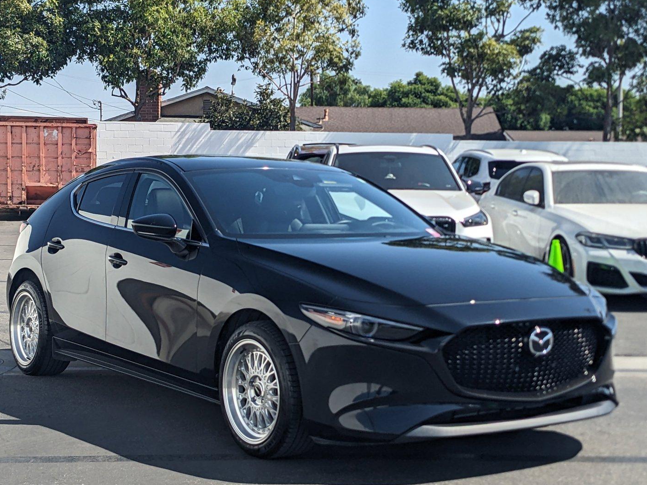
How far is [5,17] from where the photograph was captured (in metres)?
34.0

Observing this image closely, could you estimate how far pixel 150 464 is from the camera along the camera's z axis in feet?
15.6

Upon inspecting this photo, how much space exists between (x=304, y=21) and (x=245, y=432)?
31786 millimetres

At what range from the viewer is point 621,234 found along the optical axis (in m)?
9.60

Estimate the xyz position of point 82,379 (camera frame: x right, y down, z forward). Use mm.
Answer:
(-1763, 999, 6795)

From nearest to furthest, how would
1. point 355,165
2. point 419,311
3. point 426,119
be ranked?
1. point 419,311
2. point 355,165
3. point 426,119

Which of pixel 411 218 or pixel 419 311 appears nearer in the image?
pixel 419 311

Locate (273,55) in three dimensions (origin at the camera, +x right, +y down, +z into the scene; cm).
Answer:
(-192, -717, 3571)

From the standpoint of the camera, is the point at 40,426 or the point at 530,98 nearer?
the point at 40,426

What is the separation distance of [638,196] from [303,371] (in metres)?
7.68

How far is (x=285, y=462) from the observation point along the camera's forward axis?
15.4 feet

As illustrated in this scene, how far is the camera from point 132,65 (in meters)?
35.4

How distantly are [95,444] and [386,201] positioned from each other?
255 centimetres

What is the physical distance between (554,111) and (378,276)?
118 ft

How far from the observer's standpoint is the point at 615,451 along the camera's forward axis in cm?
497

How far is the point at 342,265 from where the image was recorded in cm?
472

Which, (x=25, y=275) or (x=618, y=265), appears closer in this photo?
(x=25, y=275)

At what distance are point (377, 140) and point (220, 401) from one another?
26731mm

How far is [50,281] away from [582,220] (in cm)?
588

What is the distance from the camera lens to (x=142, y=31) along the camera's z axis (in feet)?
116

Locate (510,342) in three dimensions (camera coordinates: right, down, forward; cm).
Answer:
(87, 47, 436)

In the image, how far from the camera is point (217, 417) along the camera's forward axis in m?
5.67

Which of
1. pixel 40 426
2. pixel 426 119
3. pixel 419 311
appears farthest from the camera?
pixel 426 119
